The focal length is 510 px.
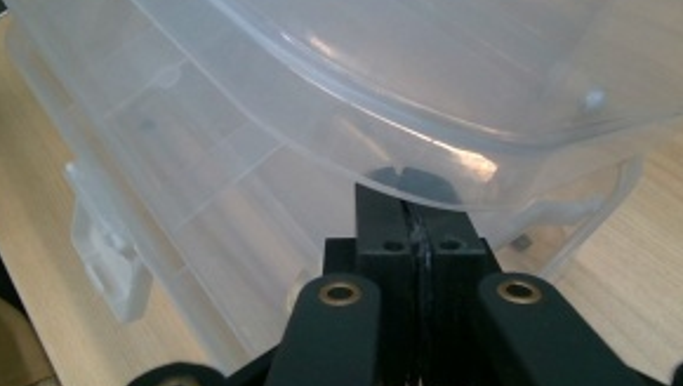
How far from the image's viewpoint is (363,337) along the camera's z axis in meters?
0.063

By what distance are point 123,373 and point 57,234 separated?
117mm

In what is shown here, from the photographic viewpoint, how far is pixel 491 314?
67 millimetres

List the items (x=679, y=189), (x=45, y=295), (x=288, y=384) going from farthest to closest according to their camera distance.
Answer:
(x=45, y=295) → (x=679, y=189) → (x=288, y=384)

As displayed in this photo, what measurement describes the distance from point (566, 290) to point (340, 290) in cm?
24.1

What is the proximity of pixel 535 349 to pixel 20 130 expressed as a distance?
1.495 ft

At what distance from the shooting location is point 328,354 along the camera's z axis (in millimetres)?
61

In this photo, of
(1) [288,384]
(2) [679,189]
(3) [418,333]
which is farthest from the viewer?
(2) [679,189]

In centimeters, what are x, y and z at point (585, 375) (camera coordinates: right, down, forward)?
(2.7, 2.0, 5.6)

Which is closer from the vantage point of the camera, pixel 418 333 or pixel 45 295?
pixel 418 333

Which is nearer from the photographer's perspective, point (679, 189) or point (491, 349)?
point (491, 349)

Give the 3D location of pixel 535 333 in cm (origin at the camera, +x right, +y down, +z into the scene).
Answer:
(2.4, 1.7, 6.3)

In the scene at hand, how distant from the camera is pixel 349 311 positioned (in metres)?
0.069

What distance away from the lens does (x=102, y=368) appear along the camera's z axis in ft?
0.993

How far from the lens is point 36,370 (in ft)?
1.124

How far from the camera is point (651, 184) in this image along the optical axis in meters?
0.299

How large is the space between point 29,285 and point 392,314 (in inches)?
13.23

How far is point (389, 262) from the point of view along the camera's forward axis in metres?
0.082

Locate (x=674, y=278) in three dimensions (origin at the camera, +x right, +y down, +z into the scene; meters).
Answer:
(0.180, 0.046, 0.271)

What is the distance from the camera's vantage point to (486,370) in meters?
0.074

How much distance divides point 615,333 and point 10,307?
396 mm

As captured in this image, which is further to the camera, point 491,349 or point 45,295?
point 45,295

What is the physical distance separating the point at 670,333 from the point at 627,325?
0.020 m
